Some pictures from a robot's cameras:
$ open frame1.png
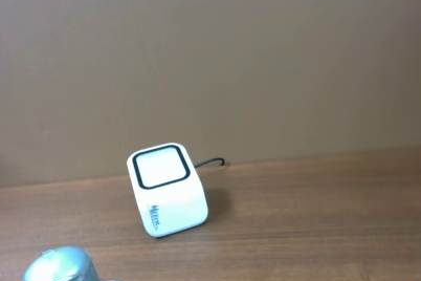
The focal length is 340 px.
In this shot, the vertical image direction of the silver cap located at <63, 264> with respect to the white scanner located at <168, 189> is down.
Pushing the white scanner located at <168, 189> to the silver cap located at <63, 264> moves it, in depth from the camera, closer
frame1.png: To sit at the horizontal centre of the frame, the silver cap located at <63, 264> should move right.
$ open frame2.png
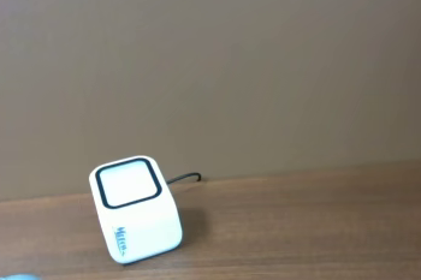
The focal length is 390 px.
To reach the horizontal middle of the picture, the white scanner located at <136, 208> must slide right.
